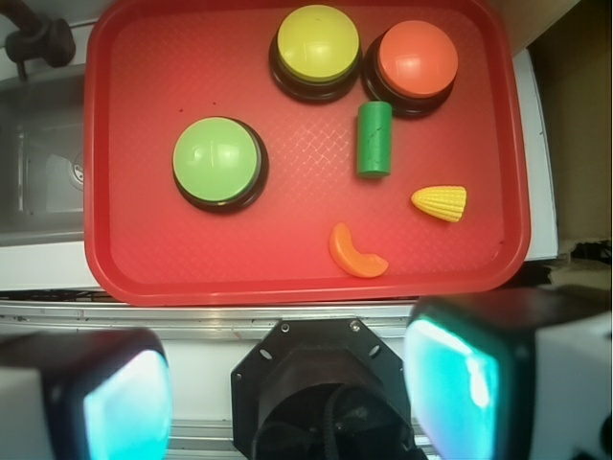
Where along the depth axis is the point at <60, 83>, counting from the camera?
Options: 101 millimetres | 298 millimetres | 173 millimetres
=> 298 millimetres
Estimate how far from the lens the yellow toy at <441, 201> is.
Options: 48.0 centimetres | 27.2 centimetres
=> 27.2 centimetres
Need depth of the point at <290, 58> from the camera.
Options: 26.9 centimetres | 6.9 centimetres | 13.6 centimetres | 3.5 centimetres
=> 26.9 centimetres
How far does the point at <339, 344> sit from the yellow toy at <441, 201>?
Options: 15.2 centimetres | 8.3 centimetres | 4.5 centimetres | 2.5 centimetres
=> 15.2 centimetres
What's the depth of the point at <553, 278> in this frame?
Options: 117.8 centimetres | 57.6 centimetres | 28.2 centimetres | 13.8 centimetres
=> 28.2 centimetres
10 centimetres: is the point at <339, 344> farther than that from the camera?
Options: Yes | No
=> Yes
